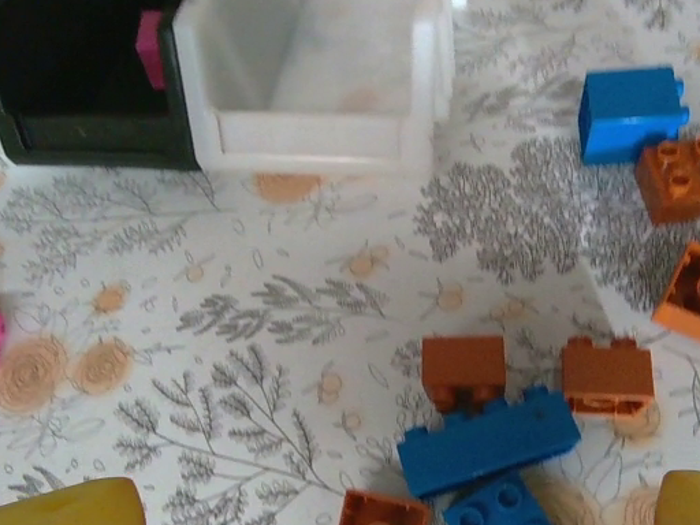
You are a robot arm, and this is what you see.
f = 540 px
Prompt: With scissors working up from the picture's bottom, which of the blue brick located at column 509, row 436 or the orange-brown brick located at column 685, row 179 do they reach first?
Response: The blue brick.

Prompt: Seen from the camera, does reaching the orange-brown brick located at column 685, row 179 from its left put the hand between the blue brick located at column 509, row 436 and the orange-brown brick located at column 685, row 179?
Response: Yes.

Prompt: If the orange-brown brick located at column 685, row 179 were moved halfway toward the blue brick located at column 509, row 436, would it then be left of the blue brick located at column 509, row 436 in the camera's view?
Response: No.

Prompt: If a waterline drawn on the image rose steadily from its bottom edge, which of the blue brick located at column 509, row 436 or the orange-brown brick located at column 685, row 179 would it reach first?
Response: The blue brick.

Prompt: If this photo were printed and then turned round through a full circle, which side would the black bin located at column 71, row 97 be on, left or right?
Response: Left.

